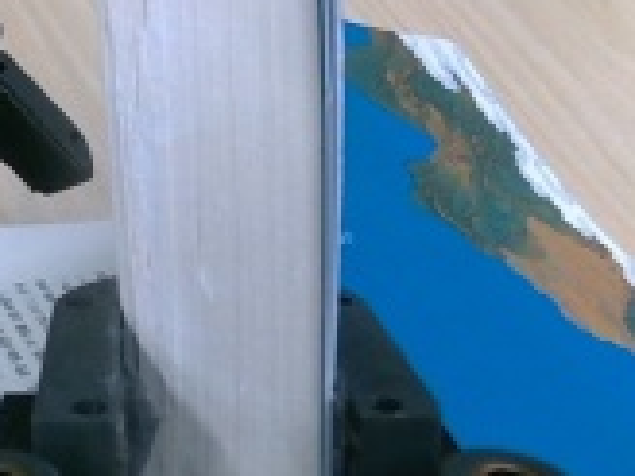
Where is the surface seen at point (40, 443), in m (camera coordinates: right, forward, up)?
(-0.024, 0.071, -0.018)

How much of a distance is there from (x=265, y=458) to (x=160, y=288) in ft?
0.066

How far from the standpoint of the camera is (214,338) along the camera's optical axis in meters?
0.084

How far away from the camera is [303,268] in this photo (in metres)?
0.083

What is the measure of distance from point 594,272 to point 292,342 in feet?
0.791

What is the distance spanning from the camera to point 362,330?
0.096 m

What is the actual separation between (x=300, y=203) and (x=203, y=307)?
14 millimetres

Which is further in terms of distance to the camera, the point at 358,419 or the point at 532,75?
the point at 532,75

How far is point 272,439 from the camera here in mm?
83

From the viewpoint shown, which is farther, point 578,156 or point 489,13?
point 489,13

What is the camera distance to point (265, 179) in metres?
0.083

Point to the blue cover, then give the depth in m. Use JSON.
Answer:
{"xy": [551, 357], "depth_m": 0.269}

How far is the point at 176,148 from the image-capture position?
3.32 inches

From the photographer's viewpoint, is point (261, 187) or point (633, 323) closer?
point (261, 187)

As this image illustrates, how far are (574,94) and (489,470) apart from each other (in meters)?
0.313

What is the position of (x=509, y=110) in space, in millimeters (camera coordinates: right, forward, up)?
(71, 354, 49)

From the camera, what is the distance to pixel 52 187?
8.94 inches

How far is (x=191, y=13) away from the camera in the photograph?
0.083 metres
